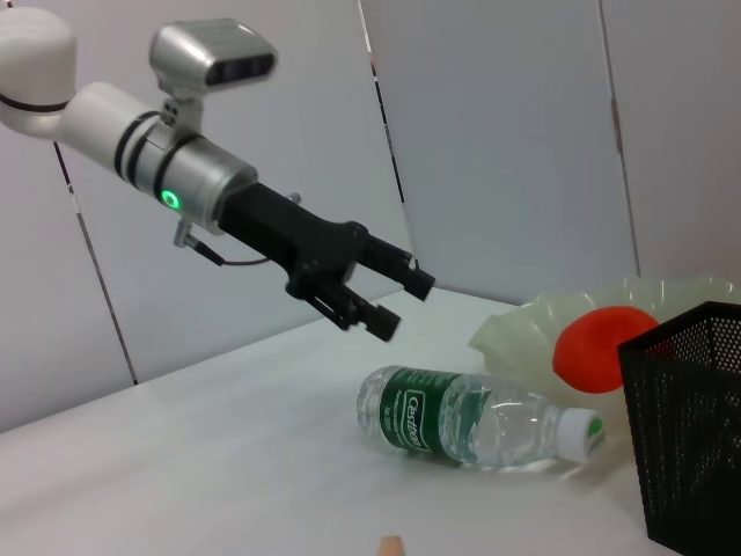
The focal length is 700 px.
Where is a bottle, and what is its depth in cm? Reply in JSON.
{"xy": [475, 416], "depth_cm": 45.8}
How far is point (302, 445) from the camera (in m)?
0.585
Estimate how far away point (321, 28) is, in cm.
88.6
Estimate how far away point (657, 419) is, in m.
0.338
